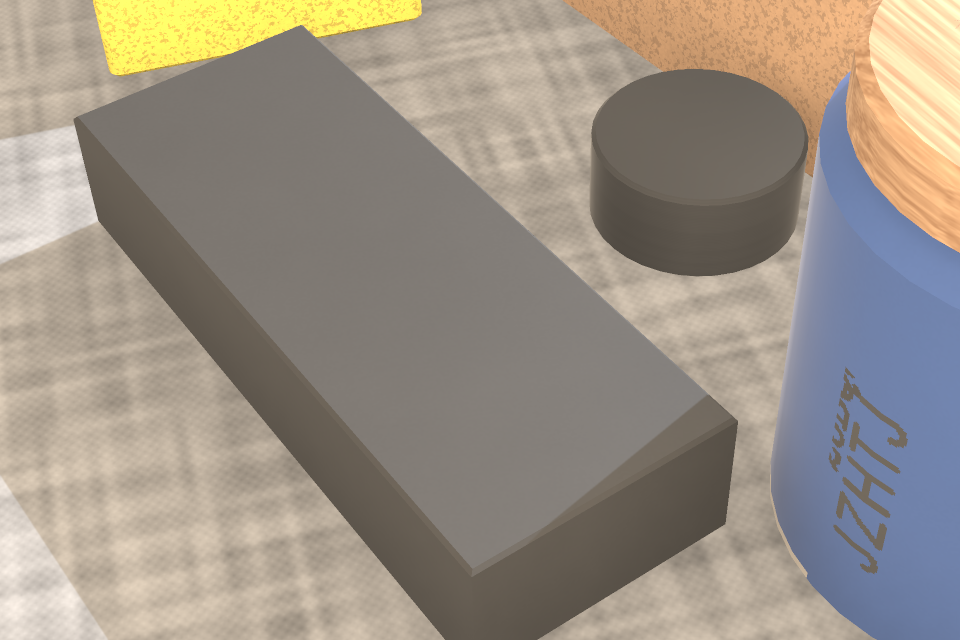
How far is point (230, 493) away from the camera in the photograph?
1.153 ft

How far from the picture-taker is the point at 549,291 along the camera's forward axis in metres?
0.344

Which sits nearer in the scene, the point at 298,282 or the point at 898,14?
the point at 898,14

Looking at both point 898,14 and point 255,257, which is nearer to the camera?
point 898,14

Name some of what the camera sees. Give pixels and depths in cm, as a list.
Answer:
- cylinder (697, 171): 38.4 cm

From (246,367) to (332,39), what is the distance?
0.137 meters

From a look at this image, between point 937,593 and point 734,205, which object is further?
point 734,205

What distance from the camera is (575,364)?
1.082 ft

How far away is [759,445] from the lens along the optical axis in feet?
1.172

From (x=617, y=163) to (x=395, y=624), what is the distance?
12.1 cm

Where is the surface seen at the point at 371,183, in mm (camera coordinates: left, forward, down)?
(24, 370, -30)

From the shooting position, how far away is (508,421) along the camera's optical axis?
0.320 metres

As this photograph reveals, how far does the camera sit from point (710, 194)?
378 millimetres

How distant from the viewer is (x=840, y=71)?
392 mm

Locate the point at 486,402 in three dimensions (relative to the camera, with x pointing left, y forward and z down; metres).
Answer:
(-0.001, 0.323, 0.016)

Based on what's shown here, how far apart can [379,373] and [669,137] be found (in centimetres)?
10.4

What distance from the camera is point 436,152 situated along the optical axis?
37.7 centimetres

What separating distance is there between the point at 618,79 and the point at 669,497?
0.524 feet
